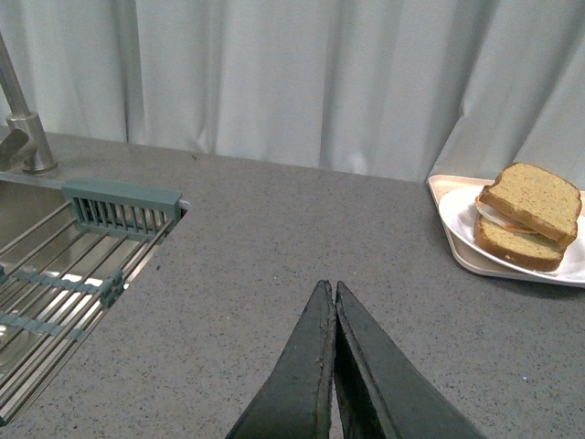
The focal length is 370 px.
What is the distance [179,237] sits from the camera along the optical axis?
492 millimetres

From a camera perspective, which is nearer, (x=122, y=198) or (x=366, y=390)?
(x=366, y=390)

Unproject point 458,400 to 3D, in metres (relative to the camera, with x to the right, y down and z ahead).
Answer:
(0.145, 0.153, 0.316)

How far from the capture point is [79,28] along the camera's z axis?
620 millimetres

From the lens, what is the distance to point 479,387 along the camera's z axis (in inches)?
12.89

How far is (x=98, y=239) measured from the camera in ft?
1.889

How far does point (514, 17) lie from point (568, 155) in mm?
255

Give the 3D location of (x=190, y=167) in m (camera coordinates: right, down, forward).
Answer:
(-0.188, -0.105, 0.672)

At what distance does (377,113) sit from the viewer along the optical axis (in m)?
0.617

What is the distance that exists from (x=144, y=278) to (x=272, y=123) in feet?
1.193

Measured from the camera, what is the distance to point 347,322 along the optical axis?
0.080 m

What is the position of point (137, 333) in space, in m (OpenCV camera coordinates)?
(-0.152, 0.106, 0.356)

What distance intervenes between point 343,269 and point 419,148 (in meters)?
0.301

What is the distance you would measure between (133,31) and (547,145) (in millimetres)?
730

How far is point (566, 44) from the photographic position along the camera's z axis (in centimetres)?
52.6

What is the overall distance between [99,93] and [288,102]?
0.367 meters

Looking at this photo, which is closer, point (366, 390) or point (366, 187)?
point (366, 390)

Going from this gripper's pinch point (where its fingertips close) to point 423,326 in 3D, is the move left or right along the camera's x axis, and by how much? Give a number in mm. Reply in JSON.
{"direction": "right", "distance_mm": 128}

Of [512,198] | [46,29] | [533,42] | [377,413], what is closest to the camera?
[377,413]

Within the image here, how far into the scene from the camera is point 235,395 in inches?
12.12

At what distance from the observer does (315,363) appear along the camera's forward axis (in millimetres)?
68

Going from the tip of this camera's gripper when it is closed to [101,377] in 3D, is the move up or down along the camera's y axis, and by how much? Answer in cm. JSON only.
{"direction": "down", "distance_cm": 11.1}

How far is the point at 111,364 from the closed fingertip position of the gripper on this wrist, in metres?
0.302

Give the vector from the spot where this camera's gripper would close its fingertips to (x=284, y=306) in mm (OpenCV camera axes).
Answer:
(-17, 67, 295)

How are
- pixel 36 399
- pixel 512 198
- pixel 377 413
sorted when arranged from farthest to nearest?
pixel 512 198 → pixel 36 399 → pixel 377 413

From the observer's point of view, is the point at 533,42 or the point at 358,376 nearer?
the point at 358,376

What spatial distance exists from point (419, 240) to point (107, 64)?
615 millimetres
